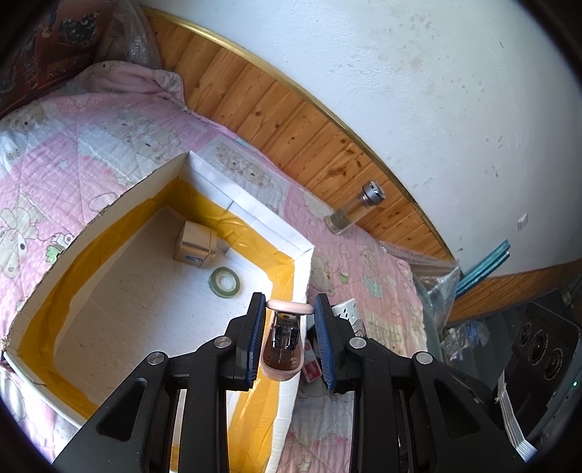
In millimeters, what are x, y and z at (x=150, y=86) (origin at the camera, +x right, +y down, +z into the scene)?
(-364, -411, 403)

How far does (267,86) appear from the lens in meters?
0.486

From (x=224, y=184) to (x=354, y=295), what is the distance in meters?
0.425

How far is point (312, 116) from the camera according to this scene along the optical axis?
54.4cm

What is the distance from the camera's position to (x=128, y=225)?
8.44 inches

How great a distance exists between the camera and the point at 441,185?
2.155 ft

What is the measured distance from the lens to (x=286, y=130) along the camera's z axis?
1.891 feet

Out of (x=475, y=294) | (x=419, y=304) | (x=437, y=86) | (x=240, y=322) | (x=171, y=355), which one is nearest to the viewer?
(x=240, y=322)

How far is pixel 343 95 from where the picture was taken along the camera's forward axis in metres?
0.497

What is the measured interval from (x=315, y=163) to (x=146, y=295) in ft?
1.879

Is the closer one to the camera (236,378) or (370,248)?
(236,378)

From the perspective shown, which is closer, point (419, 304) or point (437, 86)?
point (437, 86)

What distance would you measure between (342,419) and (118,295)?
0.411 metres

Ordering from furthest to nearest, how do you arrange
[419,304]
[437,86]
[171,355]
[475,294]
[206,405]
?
[475,294], [419,304], [437,86], [171,355], [206,405]

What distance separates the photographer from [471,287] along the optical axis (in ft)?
3.205

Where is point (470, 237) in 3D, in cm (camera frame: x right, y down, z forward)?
(87.0, -2.1, 81.5)

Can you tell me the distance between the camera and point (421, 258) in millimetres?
907

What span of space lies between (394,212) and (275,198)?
1.534ft

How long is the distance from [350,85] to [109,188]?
23.36 inches

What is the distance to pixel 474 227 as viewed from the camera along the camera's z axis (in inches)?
30.45

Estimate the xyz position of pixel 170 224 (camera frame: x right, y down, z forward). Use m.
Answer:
(-0.182, -0.026, 0.316)

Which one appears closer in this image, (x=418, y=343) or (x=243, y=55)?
(x=243, y=55)

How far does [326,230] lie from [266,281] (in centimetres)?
31.8
